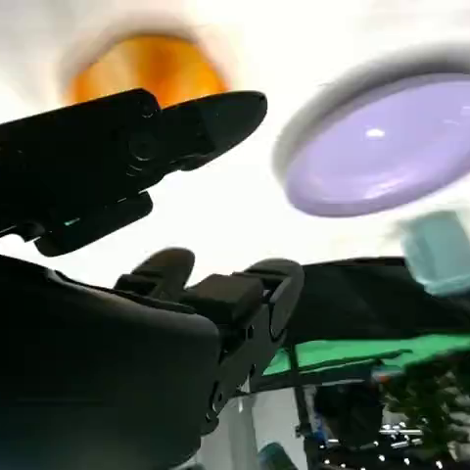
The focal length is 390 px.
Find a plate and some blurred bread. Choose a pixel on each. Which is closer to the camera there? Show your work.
Plate: pixel (394, 147), depth ≈ 35.7 cm
Blurred bread: pixel (150, 68), depth ≈ 21.0 cm
Compare the depths: 21.0 < 35.7
Closer: blurred bread
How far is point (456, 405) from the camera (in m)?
3.889
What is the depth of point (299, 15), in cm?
21.5
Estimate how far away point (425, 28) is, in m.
0.239
